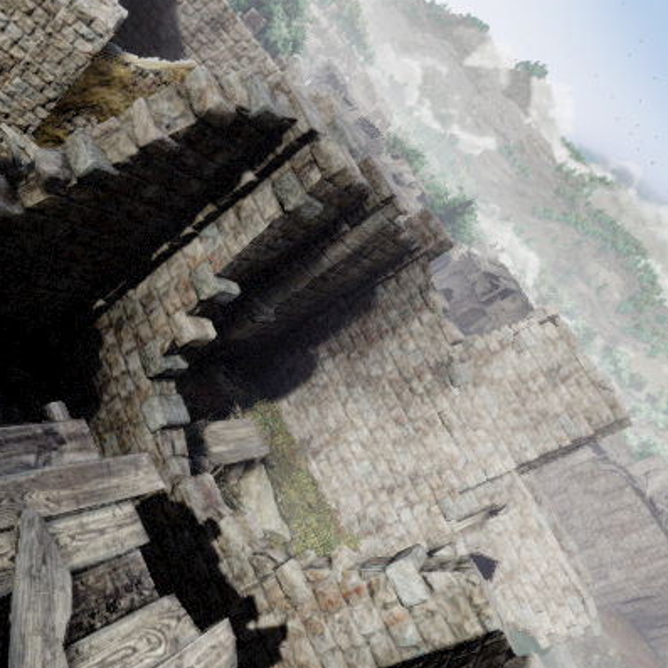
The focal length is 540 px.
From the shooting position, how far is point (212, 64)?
2485cm

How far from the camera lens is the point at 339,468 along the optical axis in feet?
62.3

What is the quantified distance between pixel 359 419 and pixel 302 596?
9.82m

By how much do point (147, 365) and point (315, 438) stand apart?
9658 mm

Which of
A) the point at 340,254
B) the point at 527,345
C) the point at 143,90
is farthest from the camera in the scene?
the point at 527,345

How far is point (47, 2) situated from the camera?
14.0m

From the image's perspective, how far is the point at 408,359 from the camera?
721 inches

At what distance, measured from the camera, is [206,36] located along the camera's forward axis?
23990mm

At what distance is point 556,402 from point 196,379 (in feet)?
43.6

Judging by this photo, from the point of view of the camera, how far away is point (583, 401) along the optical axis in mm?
20423

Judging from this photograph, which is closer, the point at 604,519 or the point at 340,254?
the point at 340,254

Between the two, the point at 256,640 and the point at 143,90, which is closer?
the point at 256,640

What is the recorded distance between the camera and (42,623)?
3.08 m

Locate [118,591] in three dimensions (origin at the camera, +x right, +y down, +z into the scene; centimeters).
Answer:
(-155, 185, 372)

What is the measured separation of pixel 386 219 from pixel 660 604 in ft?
154

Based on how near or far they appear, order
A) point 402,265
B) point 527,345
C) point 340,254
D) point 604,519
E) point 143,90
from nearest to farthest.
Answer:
point 340,254 < point 143,90 < point 402,265 < point 527,345 < point 604,519

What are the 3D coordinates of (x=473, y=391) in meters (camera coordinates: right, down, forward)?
(5.56, 2.33, 22.33)

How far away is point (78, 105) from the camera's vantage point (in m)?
15.8

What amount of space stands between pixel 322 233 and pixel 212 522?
7686 mm

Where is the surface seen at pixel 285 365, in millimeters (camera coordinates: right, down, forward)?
(-1903, 1217, 20177)

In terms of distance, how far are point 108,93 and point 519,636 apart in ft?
125

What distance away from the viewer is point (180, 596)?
33.7ft

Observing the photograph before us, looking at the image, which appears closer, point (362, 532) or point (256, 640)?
point (256, 640)
